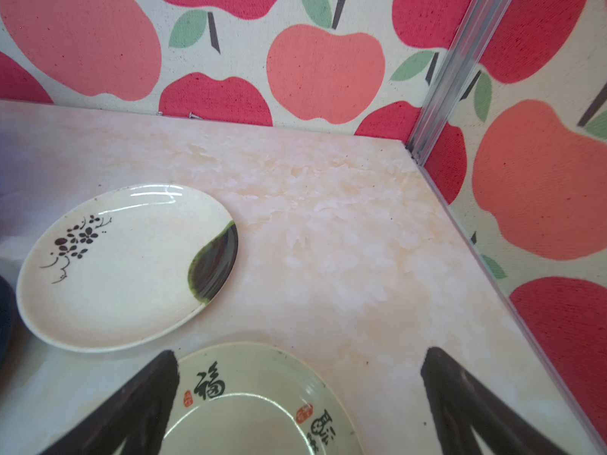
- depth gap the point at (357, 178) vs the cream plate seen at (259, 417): 0.186 meters
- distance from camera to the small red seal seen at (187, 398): 0.158 meters
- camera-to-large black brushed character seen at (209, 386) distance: 0.164 meters
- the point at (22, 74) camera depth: 0.353 meters
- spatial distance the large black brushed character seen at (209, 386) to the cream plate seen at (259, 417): 0.036 meters
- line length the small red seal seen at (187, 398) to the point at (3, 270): 0.178 meters
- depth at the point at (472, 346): 0.218 meters
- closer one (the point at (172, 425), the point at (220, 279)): the point at (172, 425)
